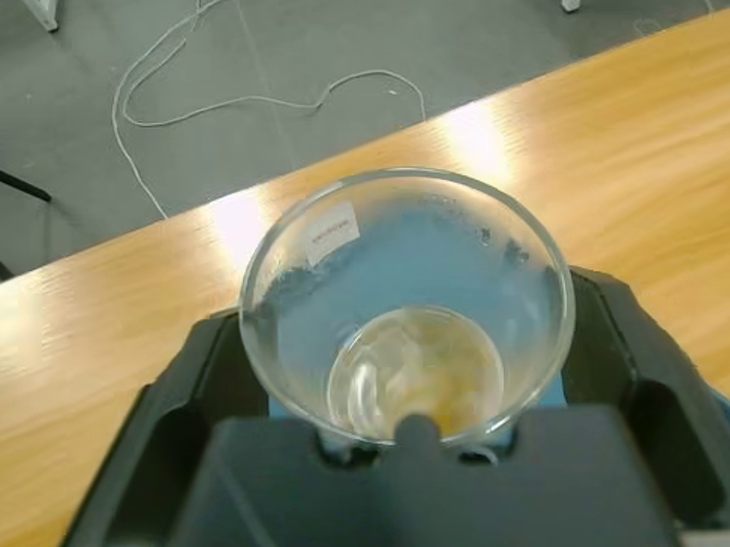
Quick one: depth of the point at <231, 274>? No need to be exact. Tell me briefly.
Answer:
About 0.25 m from the camera.
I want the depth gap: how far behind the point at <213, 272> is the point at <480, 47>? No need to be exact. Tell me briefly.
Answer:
I'd say 1.27 m.
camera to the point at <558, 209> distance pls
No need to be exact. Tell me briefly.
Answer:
I'd estimate 0.23 m.
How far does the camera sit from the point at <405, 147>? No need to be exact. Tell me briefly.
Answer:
About 0.28 m.
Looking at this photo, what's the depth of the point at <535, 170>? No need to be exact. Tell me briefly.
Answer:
Maybe 0.25 m.
